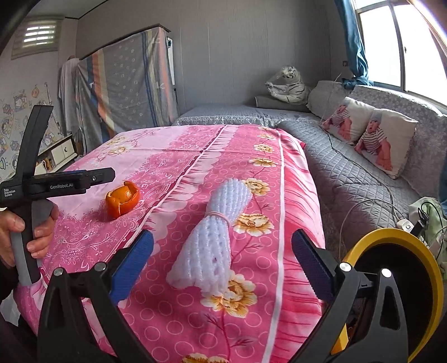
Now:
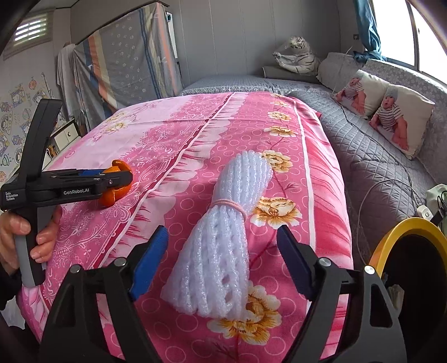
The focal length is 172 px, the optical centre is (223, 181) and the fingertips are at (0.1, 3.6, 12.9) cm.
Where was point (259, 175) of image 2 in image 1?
[241, 196]
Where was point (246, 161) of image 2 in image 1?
[231, 186]
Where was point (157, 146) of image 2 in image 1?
[158, 171]
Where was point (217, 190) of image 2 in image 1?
[209, 207]
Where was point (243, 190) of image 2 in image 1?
[227, 206]
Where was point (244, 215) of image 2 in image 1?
[228, 224]
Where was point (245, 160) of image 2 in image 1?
[230, 185]
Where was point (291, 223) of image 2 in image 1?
[265, 232]
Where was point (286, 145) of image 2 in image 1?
[266, 174]
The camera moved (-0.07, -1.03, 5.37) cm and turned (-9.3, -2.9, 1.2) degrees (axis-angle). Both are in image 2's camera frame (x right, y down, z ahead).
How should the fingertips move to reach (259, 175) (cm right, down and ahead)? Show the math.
Match in image 1: (241, 196)
Lens distortion: small
Without the rotation = (241, 196) rotated by (9.3, 2.9, -1.2) degrees = (250, 168)
Disparity in x = 250 - 259 = -9 px, too small to triangulate
Depth by eye: about 14.6 cm
Right of the camera = (x - centre x) * depth / focal length = (259 - 223) * 14.6 / 172 = 3.1 cm
Down from the camera = (y - centre y) * depth / focal length = (175 - 181) * 14.6 / 172 = -0.5 cm
Offset = (right, down, depth) - fingertips = (3.1, -0.5, 14.6) - (0.1, 3.6, 12.9) = (3.0, -4.1, 1.7) cm
Is that point where the fingertips would close? no
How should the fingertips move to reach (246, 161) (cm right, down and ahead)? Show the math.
Match in image 1: (231, 186)
Lens distortion: small
Without the rotation = (231, 186) rotated by (9.3, 2.9, -1.2) degrees = (240, 158)
Disparity in x = 240 - 246 = -6 px, too small to triangulate
Depth by eye: about 15.3 cm
Right of the camera = (x - centre x) * depth / focal length = (246 - 223) * 15.3 / 172 = 2.0 cm
Down from the camera = (y - centre y) * depth / focal length = (161 - 181) * 15.3 / 172 = -1.8 cm
Offset = (right, down, depth) - fingertips = (2.0, -1.8, 15.3) - (0.1, 3.6, 12.9) = (1.9, -5.4, 2.4) cm
Is that point where the fingertips would close? no
